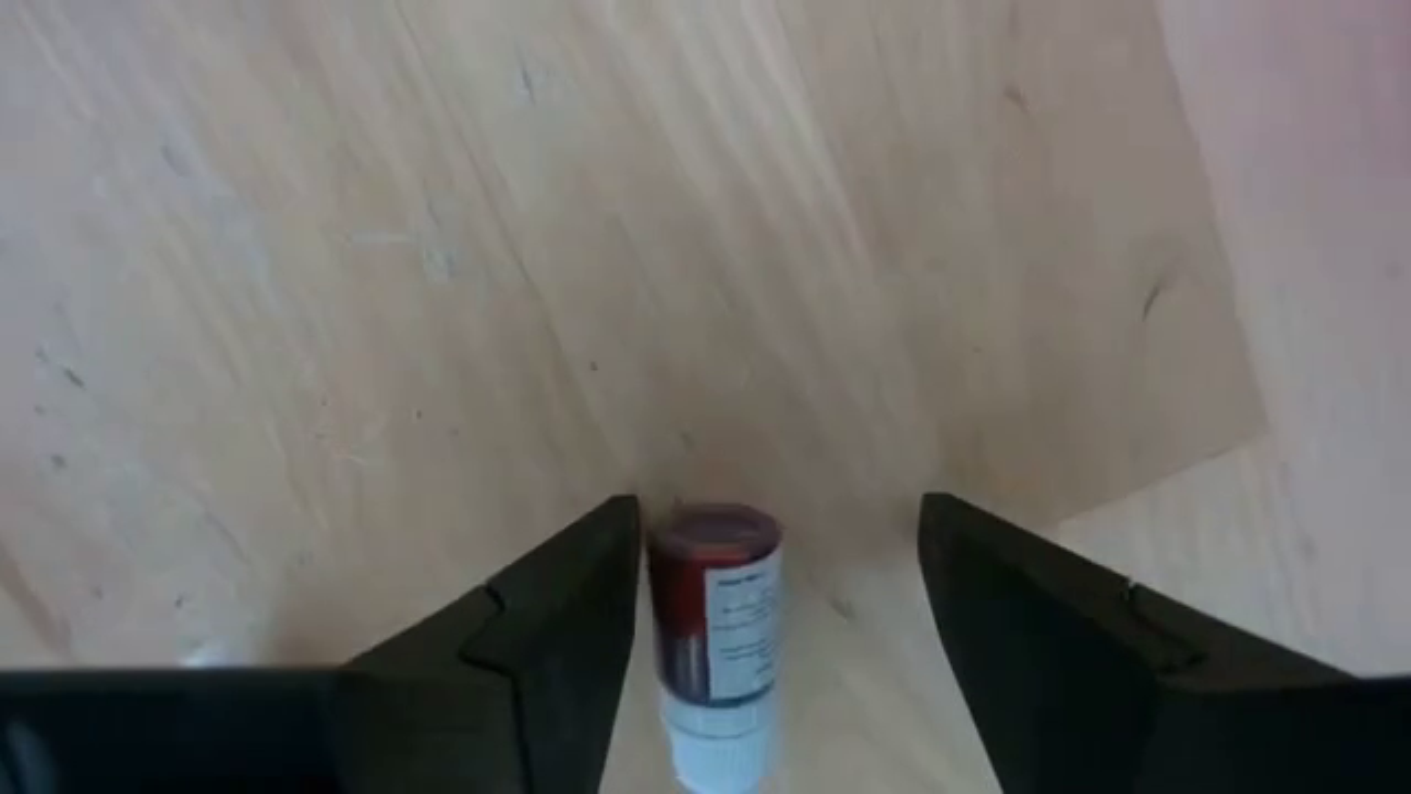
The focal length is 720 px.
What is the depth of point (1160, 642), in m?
0.062
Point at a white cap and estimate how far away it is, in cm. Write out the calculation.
Position in the image: (722, 737)
Edges: (671, 741), (774, 741)
Size in the image = 774 - 671 = 103 px
Real size ≈ 1.6 cm
Distance from the camera = focal length · real size / size in the image = 720 · 1.6 / 103 = 11.2 cm
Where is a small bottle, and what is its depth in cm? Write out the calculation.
Position in the image: (713, 552)
Edges: (658, 649), (777, 649)
Size in the image = 777 - 658 = 119 px
Real size ≈ 1.8 cm
Distance from the camera = focal length · real size / size in the image = 720 · 1.8 / 119 = 10.9 cm
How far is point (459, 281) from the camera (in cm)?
10.4
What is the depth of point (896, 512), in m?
0.114
